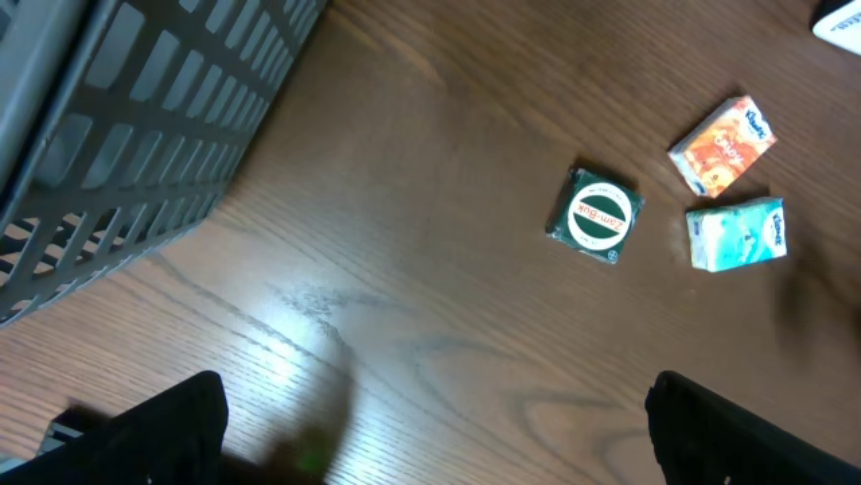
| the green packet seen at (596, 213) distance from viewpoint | 36 cm |
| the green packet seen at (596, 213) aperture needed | 6 cm |
